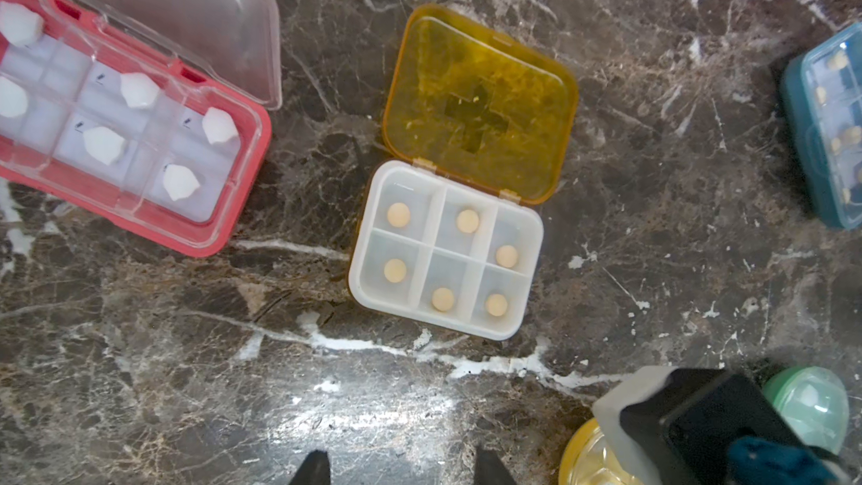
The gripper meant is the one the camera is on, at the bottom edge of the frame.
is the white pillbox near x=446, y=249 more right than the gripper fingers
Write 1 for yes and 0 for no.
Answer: 1
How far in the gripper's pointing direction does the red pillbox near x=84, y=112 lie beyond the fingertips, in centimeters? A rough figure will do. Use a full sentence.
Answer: In the gripper's forward direction, the gap from the tips to the red pillbox near x=84, y=112 measures 9cm.
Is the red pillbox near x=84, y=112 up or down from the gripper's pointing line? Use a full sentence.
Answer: In gripper coordinates, pointing straight at the red pillbox near x=84, y=112 requires the gripper to move up.
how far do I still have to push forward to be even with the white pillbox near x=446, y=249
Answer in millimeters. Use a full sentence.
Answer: The along-axis distance from the fingertips to the white pillbox near x=446, y=249 works out to 113mm.
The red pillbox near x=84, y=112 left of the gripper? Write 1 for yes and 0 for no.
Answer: 1
